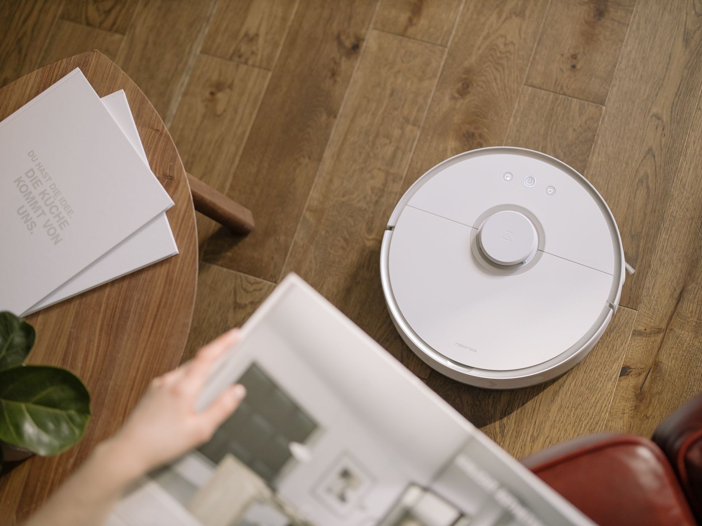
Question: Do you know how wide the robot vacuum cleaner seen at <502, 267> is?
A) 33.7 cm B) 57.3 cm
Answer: A) 33.7 cm

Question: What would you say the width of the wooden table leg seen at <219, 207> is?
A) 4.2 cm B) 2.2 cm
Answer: A) 4.2 cm

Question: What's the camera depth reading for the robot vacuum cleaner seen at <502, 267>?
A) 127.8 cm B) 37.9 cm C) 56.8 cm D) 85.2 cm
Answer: D) 85.2 cm

